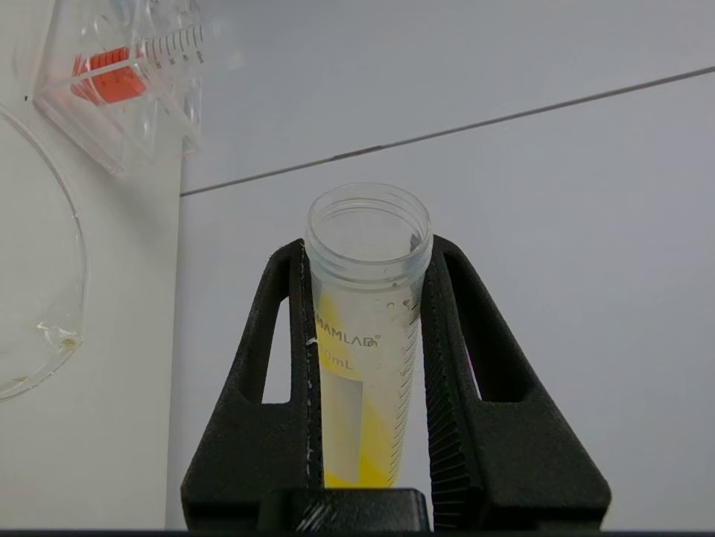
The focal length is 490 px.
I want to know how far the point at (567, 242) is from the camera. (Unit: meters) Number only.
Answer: 0.371
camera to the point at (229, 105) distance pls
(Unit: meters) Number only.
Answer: 0.489
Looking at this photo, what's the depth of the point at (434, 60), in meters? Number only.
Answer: 0.458
